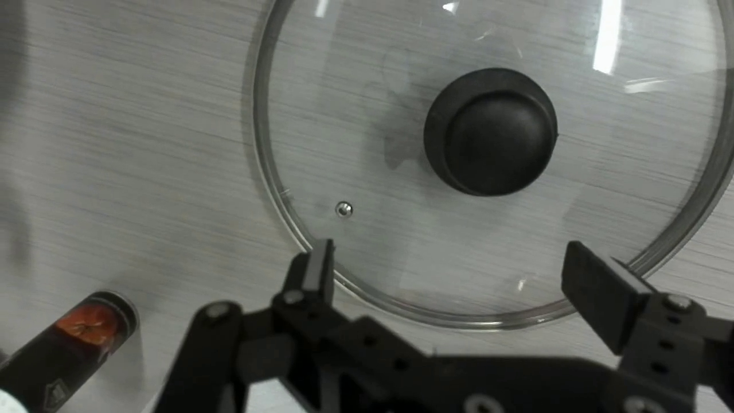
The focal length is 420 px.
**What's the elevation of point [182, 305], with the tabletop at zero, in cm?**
0.0 cm.

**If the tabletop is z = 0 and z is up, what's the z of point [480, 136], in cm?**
5.6 cm.

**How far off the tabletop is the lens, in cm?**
23.8 cm.

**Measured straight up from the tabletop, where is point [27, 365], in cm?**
7.6 cm.

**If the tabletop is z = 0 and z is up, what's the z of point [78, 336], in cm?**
4.6 cm.

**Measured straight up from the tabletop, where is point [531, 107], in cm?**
5.6 cm.

